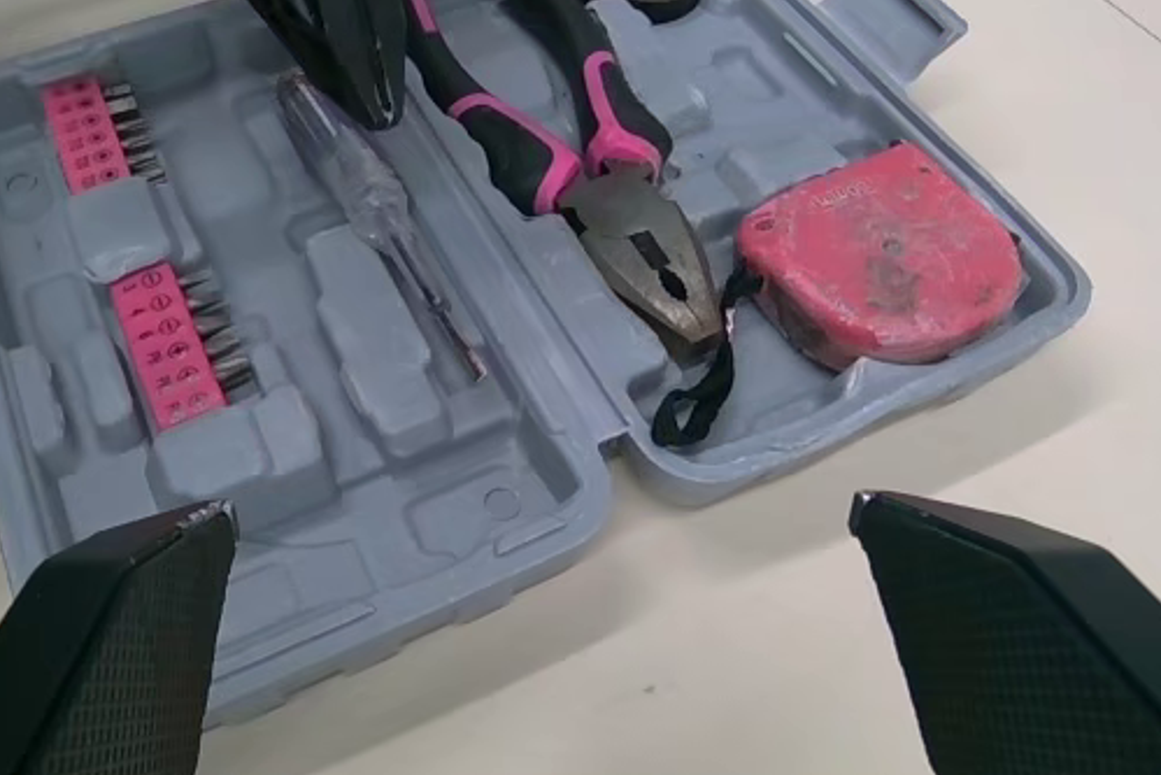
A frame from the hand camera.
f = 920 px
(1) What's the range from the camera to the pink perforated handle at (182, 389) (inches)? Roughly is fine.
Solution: approx. 8 inches
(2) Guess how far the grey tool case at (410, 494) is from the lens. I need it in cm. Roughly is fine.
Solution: approx. 21 centimeters
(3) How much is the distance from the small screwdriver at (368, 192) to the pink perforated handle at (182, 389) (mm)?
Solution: approx. 73 millimeters
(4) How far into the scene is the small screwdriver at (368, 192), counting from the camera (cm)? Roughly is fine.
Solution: approx. 24 centimeters
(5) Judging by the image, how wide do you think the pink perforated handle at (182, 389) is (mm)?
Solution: approx. 15 millimeters
